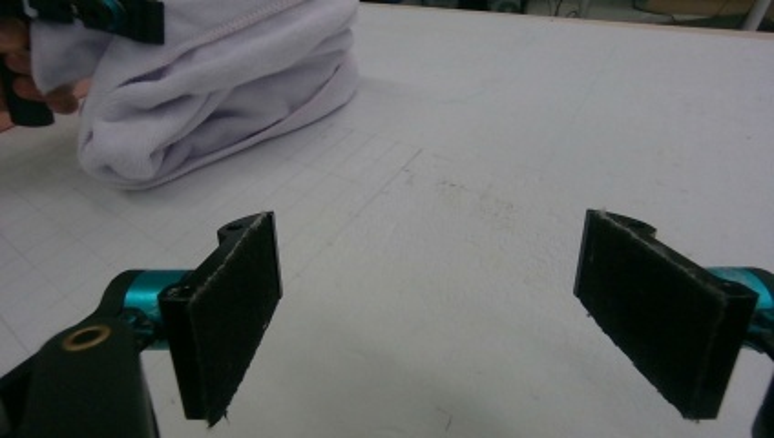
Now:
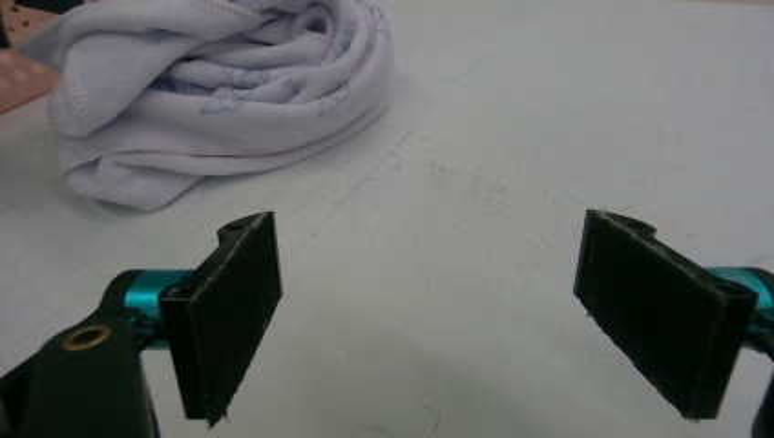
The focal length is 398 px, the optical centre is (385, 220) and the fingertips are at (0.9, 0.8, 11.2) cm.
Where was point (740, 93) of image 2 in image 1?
[736, 121]
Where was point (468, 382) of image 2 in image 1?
[477, 385]
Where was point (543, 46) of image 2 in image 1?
[547, 72]
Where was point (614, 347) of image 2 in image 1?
[615, 350]
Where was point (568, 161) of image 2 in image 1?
[573, 181]
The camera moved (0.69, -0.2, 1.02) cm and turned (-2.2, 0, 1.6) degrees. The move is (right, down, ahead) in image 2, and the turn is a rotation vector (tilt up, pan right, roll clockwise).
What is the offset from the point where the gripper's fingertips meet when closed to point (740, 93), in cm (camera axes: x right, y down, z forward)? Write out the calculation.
Match in image 1: (736, 121)
Lens distortion: small
Without the rotation = (736, 121) rotated by (2.2, 0, -1.6) degrees = (737, 95)
Shift in x = 737 - 740 = -3 px, too small to triangulate
Estimated depth ≈ 23.4 cm
Right of the camera ≈ 21.1 cm
Down from the camera ≈ -7.5 cm
From the fingertips = (right, down, depth) - fingertips = (21.1, -7.5, 23.4) - (0.9, 0.8, 11.2) = (20.2, -8.3, 12.2) cm
Would the fingertips close on that exact spot? no
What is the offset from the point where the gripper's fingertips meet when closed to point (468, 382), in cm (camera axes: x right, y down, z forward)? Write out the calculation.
Match in image 1: (477, 385)
Lens distortion: small
Without the rotation = (477, 385) rotated by (2.2, 0, -1.6) degrees = (480, 365)
Shift in y = 365 - 382 = -17 px
Pixels from centre = 365 - 220 = 145 px
Depth = (focal length * move down - pixels from centre * move ahead) / shift = (398 * (-0.2) - 145 * 1.02) / (-17) = (-79.6 - 147.9) / (-17) = -227.5 / (-17) = 13.4 cm
Right of the camera = (x - centre x) * depth / focal length = (468 - 385) * 13.4 / 398 = 2.8 cm
Down from the camera = (y - centre y) * depth / focal length = (382 - 220) * 13.4 / 398 = 5.5 cm
From the fingertips = (right, down, depth) - fingertips = (2.8, 5.5, 13.4) - (0.9, 0.8, 11.2) = (1.9, 4.7, 2.2) cm
Would the fingertips close on that exact spot? no
